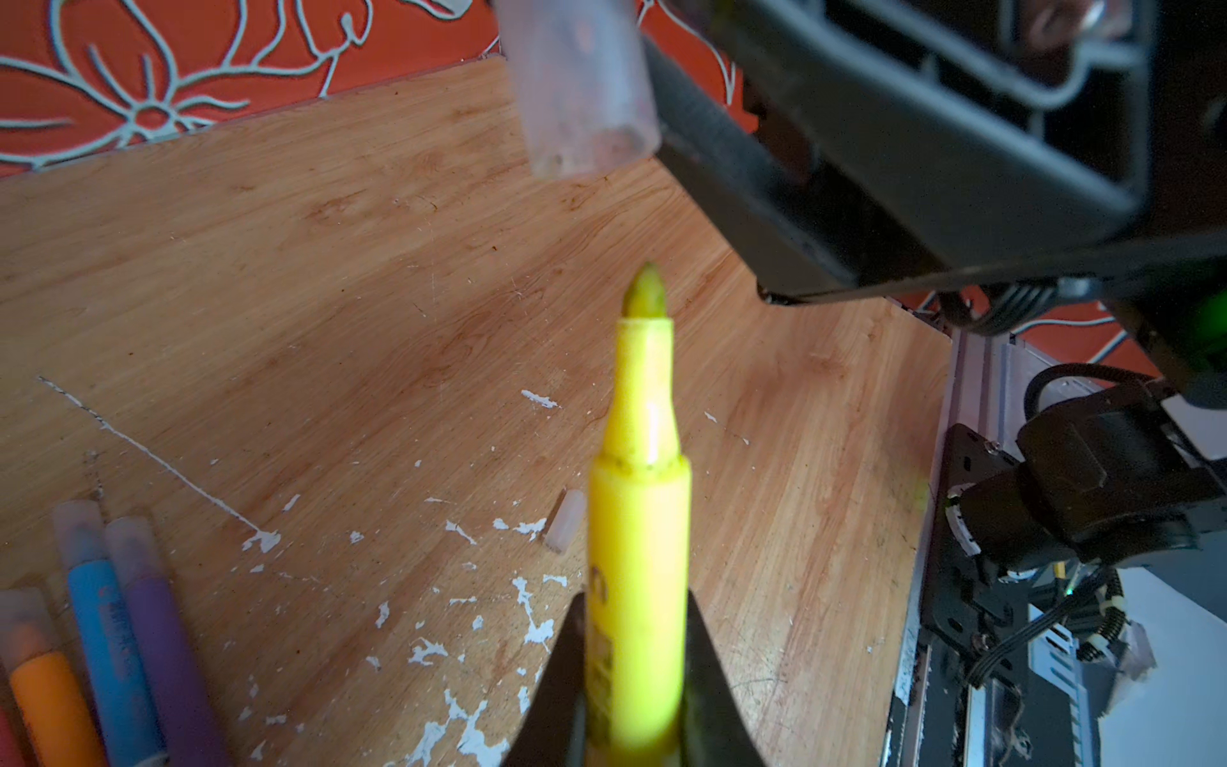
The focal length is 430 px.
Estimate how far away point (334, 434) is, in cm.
27.8
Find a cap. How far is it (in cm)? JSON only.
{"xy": [130, 534], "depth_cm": 21.8}
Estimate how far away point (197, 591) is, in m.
0.22
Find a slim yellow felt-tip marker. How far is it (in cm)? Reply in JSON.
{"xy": [641, 467], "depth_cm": 6.1}
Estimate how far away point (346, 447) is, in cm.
27.6
